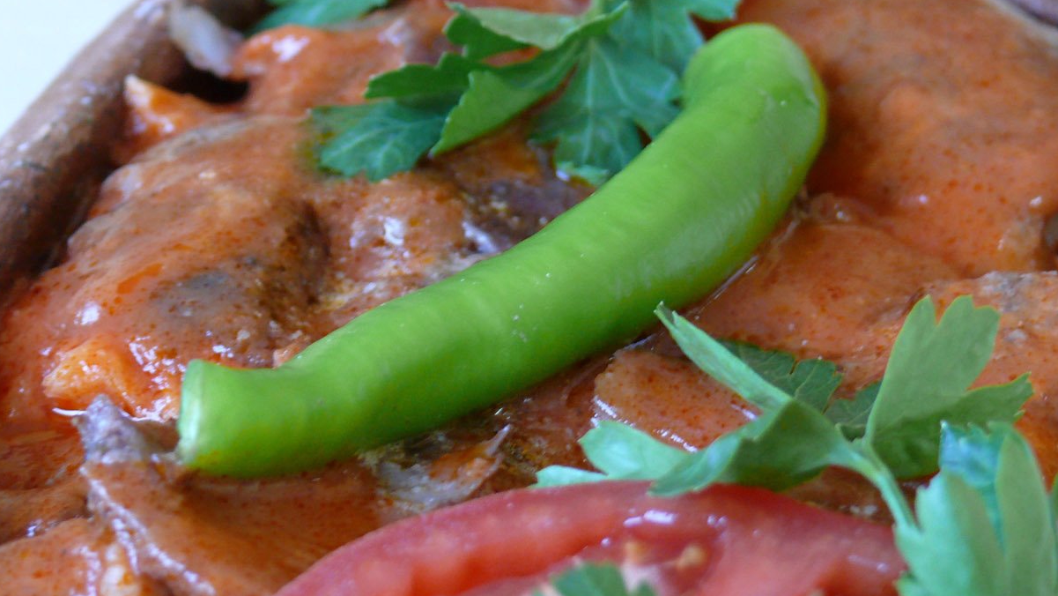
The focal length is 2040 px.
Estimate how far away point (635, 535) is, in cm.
19.4
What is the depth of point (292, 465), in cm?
21.6
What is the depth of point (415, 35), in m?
0.28
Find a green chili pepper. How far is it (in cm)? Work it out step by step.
Location: (538, 280)
Edges: (211, 472), (820, 111)
Apparent span = √((820 - 211)² + (472 - 111)²) = 708 px
Actual span ≈ 8.0 cm
Depth = focal length · actual span / apparent span = 2040 · 8.0 / 708 = 23.1 cm
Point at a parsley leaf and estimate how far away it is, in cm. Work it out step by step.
Location: (822, 415)
Edges: (538, 479), (1024, 377)
Apparent span = √((1024 - 538)² + (479 - 377)²) = 497 px
Actual span ≈ 4.8 cm
Depth = focal length · actual span / apparent span = 2040 · 4.8 / 497 = 19.7 cm
